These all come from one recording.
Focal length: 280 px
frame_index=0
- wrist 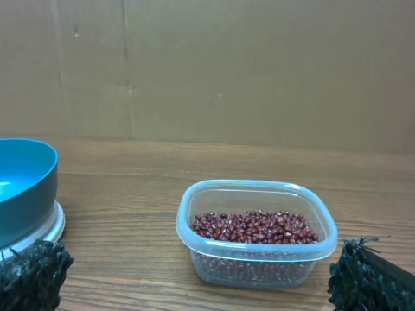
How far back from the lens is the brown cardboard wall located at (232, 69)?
57.1 centimeters
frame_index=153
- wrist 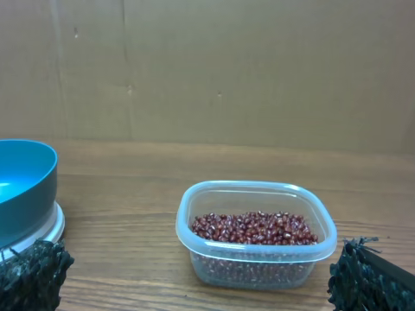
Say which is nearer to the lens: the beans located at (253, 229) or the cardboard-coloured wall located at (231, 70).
the beans
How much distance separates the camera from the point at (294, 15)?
52.6 centimeters
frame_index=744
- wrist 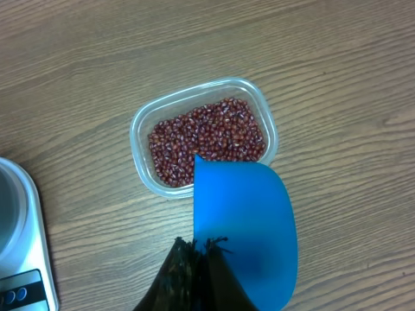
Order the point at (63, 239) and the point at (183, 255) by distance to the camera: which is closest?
the point at (183, 255)
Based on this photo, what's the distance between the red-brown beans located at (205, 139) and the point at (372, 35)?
29.9 centimeters
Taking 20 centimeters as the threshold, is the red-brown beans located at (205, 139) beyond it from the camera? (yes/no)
yes
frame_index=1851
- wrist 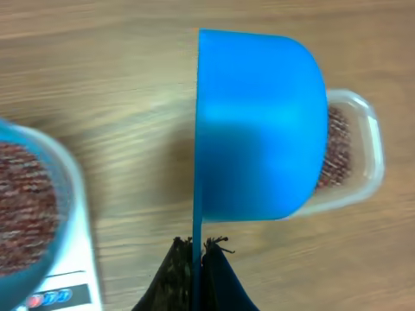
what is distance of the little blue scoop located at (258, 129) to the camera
9.6 centimeters
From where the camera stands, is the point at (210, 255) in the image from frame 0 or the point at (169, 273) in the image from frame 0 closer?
the point at (210, 255) in the image from frame 0
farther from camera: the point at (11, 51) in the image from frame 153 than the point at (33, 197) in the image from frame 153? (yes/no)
yes
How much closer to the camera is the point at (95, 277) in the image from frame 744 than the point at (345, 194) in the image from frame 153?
11.5 centimeters
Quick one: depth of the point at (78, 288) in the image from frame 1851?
29.3 centimeters
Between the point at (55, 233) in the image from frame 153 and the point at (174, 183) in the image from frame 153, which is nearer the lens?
the point at (55, 233) in the image from frame 153
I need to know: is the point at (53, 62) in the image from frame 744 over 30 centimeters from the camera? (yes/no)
yes
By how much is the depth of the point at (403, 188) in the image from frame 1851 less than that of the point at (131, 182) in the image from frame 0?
10.0 centimeters
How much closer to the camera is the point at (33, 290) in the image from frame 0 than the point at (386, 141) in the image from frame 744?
30.1 centimeters
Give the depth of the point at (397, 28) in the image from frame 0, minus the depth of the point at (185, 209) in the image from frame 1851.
19.9 centimeters
